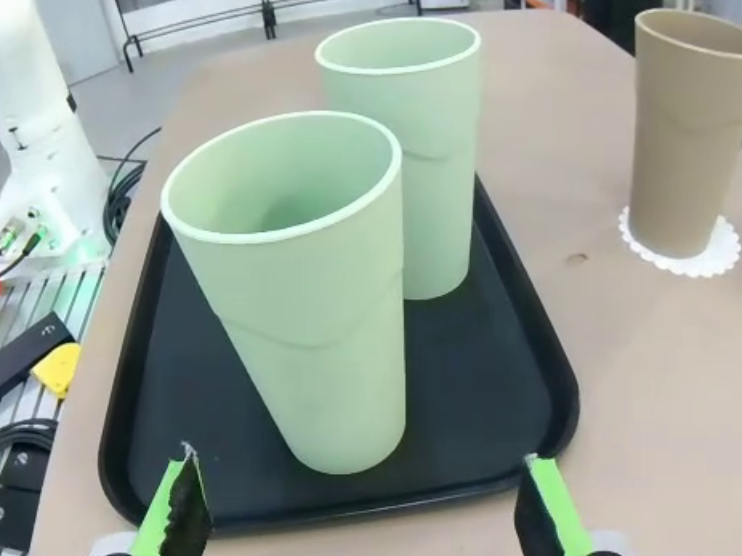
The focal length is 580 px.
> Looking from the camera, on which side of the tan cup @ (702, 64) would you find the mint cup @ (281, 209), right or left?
left
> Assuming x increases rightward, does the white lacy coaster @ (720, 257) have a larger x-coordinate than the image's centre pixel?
yes
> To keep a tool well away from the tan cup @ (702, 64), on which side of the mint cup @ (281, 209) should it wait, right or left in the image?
left
